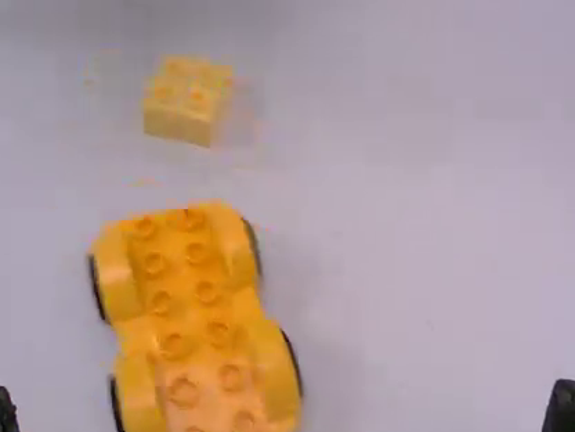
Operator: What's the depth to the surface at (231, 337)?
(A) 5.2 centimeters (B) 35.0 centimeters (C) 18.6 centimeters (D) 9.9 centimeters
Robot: C
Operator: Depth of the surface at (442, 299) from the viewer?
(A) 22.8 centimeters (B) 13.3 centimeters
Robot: A
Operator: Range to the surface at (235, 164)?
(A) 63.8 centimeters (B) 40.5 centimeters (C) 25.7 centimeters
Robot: C
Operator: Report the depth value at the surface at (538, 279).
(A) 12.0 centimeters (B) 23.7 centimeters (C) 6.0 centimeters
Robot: B
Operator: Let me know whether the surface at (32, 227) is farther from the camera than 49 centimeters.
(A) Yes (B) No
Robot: B
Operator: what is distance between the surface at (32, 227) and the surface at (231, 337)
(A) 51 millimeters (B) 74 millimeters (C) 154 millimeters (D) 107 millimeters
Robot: D
